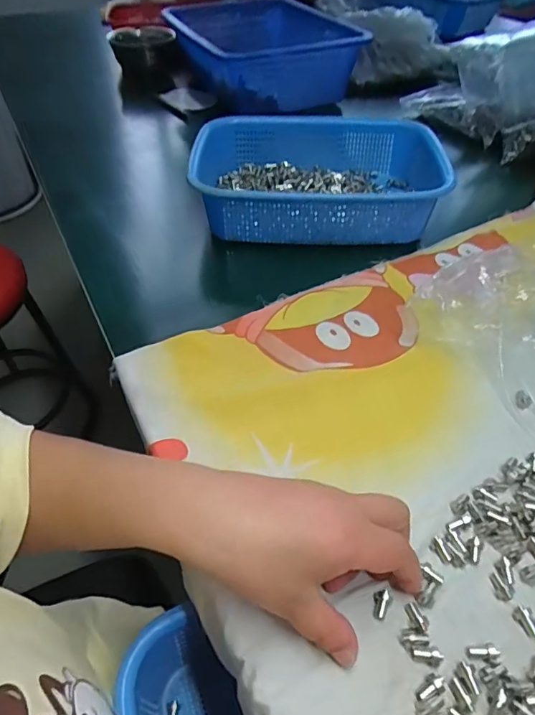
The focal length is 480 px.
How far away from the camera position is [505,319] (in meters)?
0.402

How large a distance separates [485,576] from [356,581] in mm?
79

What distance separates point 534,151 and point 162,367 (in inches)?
23.40

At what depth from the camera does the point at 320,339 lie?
0.441 m

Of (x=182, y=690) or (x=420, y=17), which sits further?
(x=420, y=17)

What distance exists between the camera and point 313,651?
0.268 meters

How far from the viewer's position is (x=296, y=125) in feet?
2.072

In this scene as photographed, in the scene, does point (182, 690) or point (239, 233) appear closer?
point (182, 690)

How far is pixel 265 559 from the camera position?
233mm

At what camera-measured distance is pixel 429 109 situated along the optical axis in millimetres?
756

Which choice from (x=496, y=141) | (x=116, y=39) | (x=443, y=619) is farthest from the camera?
(x=116, y=39)

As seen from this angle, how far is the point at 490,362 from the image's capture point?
0.397 meters

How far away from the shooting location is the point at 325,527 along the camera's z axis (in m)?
0.240

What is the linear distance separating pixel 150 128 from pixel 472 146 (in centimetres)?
62.0

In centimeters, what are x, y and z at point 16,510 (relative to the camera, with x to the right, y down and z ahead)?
(-14.8, 9.0, 28.6)

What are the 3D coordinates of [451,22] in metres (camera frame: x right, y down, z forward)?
(0.358, -0.650, 0.935)

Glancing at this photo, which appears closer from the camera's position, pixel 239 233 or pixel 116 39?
pixel 239 233

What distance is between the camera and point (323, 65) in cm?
75.2

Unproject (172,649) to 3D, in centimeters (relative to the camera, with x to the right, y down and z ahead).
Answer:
(-7.6, 23.4, 38.8)

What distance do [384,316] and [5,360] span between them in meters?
1.275

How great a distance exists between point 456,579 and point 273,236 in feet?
1.237

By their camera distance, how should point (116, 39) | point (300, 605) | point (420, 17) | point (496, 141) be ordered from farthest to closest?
point (116, 39), point (420, 17), point (496, 141), point (300, 605)

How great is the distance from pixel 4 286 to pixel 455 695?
1160 millimetres
